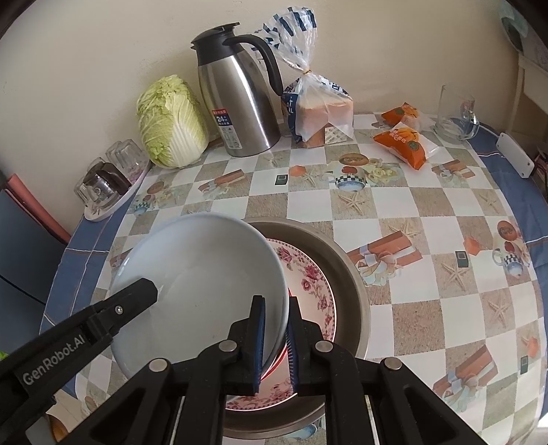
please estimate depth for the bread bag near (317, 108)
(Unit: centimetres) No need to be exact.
34
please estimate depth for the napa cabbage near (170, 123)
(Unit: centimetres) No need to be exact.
38
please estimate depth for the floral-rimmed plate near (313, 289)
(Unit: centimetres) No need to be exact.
21
